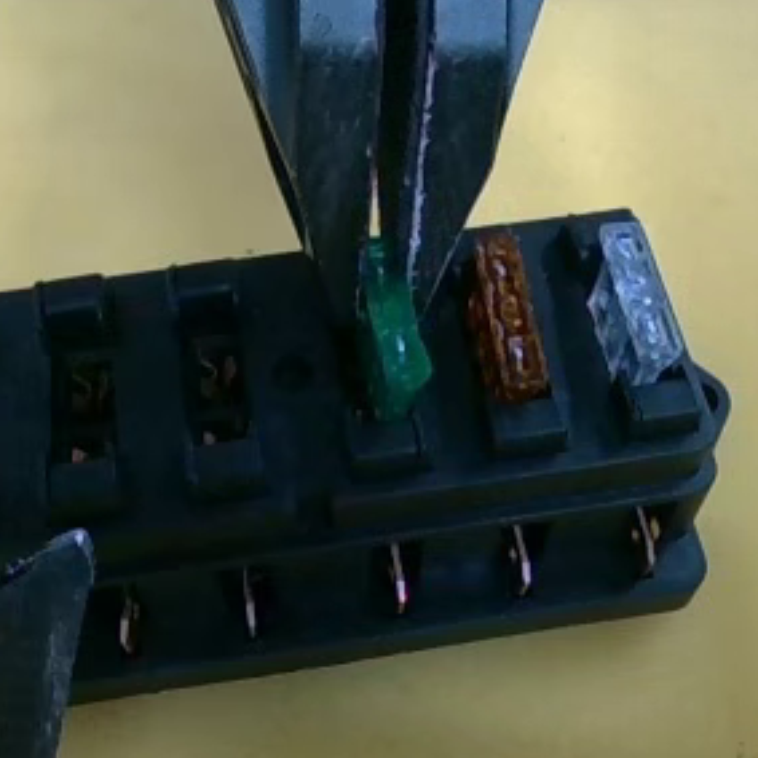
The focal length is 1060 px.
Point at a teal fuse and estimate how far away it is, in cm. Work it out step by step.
Location: (389, 346)
Edge pixels: (372, 239), (406, 410)
Size in the image = sqrt((406 - 372)^2 + (410 - 239)^2) = 174 px
Actual size: about 1.8 cm
Depth = focal length * actual size / size in the image = 1060 * 1.8 / 174 = 11.0 cm
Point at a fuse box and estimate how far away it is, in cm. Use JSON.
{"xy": [295, 470], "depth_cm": 11.3}
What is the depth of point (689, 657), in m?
0.13
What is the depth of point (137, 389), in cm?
11.9
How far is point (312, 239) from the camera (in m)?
0.10
